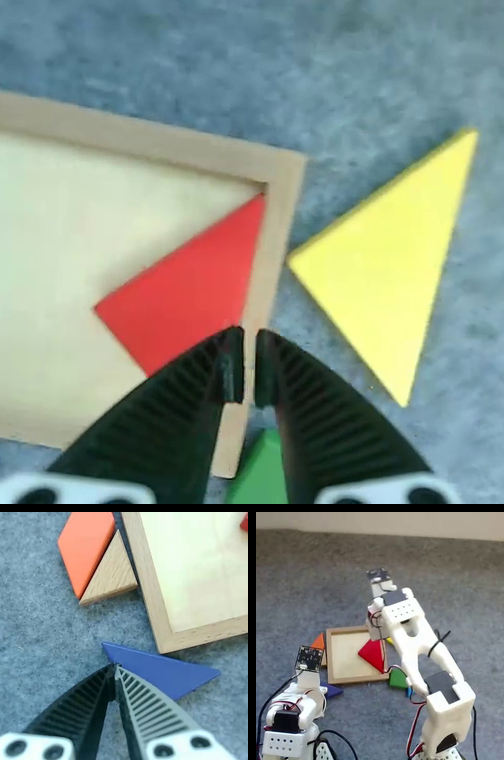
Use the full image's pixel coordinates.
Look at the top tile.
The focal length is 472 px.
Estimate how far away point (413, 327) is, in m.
0.154
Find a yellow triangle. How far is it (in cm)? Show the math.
Position in the image: (390, 280)
Edges: (314, 236), (443, 269)
Span in the image = sqrt((443 - 314)^2 + (269 - 236)^2) = 133 px
True span: about 4.2 cm
Depth = focal length * true span / span in the image = 472 * 4.2 / 133 = 14.9 cm
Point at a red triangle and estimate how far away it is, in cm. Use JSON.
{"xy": [184, 295], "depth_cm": 15.2}
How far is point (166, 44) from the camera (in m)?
0.140
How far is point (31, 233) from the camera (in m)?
0.155
